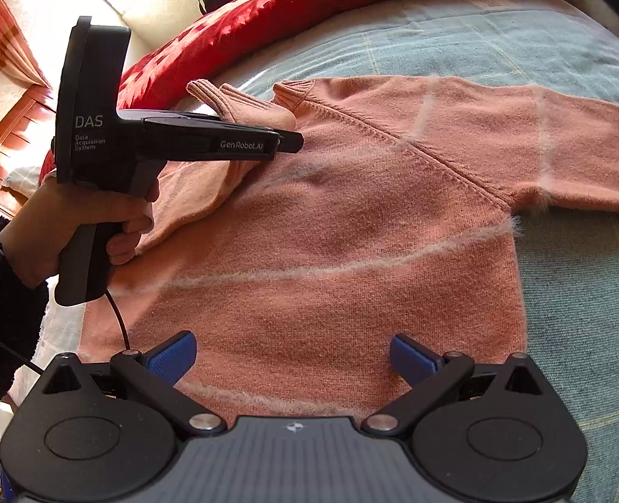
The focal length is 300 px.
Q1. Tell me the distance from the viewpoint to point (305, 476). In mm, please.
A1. 41 millimetres

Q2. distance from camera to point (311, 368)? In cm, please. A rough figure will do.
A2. 17 centimetres

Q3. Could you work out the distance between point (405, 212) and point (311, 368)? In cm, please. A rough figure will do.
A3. 11 centimetres

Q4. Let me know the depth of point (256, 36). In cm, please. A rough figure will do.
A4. 48 centimetres

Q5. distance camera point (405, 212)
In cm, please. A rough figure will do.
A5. 19 centimetres

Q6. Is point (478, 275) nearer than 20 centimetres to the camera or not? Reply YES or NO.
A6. YES

